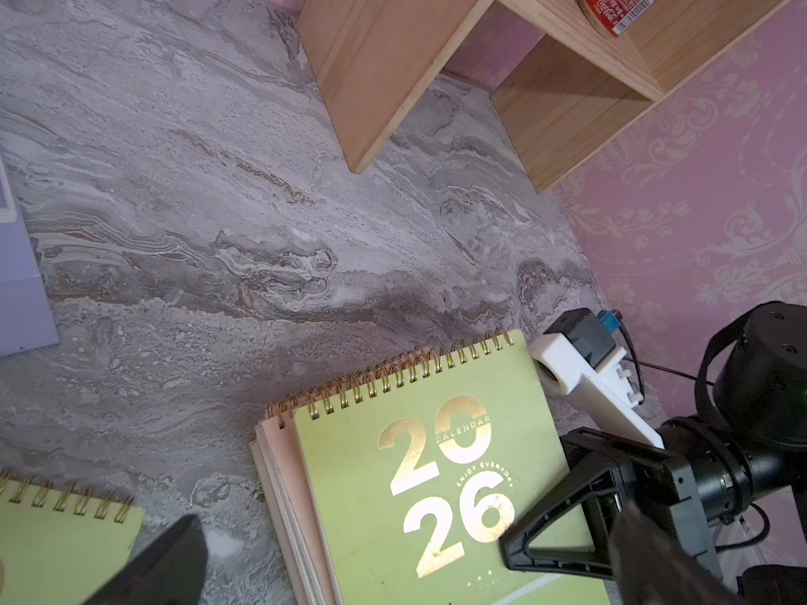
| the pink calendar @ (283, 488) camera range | 23 cm. |
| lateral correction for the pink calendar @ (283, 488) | Left. |
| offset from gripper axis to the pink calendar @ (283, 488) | 7 cm to the left, 11 cm down. |
